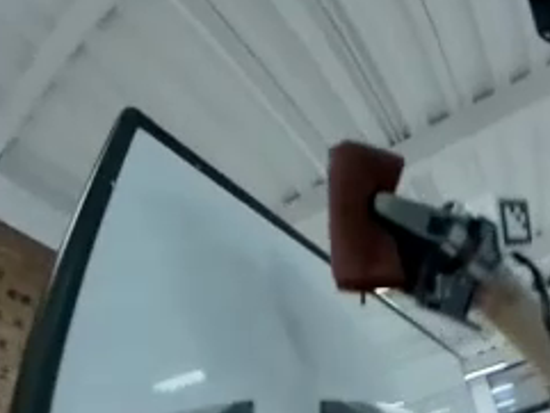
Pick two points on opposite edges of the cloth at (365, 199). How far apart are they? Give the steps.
Actual size ≈ 14.7 cm
Edge pixels: (363, 145), (371, 294)
Apparent size = sqrt((371 - 363)^2 + (294 - 145)^2) = 149 px
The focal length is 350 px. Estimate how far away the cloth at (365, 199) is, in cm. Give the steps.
Depth = focal length * actual size / apparent size = 350 * 14.7 / 149 = 34.5 cm
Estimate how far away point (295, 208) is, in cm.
215.5
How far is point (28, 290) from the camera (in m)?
1.312
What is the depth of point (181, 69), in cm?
147.4
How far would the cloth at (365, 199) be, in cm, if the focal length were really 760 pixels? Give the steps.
Depth = focal length * actual size / apparent size = 760 * 14.7 / 149 = 75.0 cm
